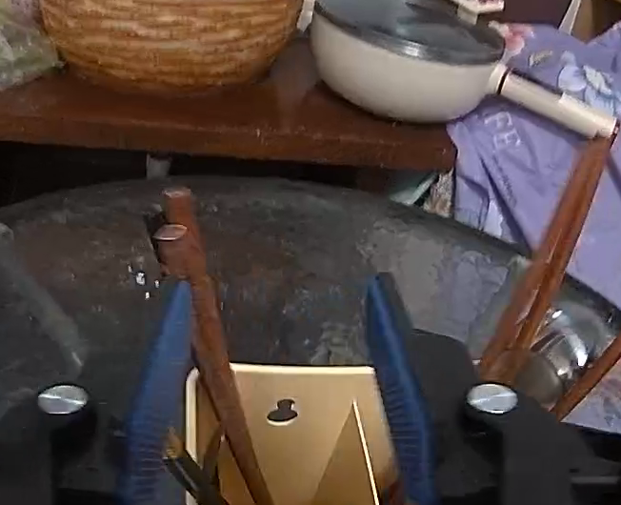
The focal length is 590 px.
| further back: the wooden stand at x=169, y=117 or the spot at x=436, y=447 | wooden stand at x=169, y=117 |
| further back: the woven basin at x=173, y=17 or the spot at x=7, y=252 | woven basin at x=173, y=17 |
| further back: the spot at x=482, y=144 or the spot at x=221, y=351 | spot at x=482, y=144 |
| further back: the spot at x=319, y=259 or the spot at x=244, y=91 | spot at x=244, y=91 |
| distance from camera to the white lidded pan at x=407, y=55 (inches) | 26.9 |
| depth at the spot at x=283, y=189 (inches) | 24.3 |
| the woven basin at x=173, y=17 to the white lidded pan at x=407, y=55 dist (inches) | 11.3 |
